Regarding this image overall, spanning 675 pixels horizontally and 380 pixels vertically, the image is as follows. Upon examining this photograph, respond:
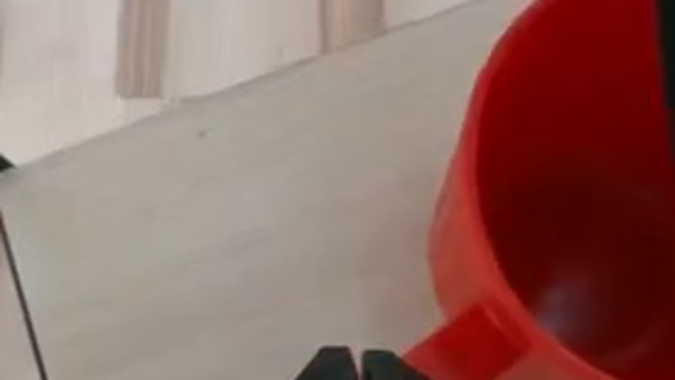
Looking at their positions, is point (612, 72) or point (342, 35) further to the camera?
point (342, 35)

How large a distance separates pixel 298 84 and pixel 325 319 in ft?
0.24

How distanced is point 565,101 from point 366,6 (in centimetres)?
13.6

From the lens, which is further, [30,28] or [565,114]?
[30,28]

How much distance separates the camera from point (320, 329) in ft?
0.73

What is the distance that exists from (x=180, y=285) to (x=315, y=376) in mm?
140

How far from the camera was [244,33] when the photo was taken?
0.30 m

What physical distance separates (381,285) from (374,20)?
4.57 inches

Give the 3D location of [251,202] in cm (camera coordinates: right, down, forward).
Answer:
(-2.6, 0.4, 23.4)

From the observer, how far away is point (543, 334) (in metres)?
0.13

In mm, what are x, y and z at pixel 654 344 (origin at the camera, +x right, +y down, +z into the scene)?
(79, 39, 202)

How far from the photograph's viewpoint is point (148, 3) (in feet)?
1.00

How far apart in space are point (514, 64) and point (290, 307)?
0.10 metres

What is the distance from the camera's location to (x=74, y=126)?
290mm

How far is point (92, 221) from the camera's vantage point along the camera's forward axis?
0.23m

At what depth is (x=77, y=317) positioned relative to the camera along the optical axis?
8.81 inches

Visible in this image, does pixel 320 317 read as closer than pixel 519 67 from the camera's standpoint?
No

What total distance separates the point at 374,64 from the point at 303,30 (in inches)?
2.44

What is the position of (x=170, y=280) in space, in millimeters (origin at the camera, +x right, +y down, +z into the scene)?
(-49, 26, 227)

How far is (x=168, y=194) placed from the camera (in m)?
0.23

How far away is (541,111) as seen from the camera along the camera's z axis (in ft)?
0.60
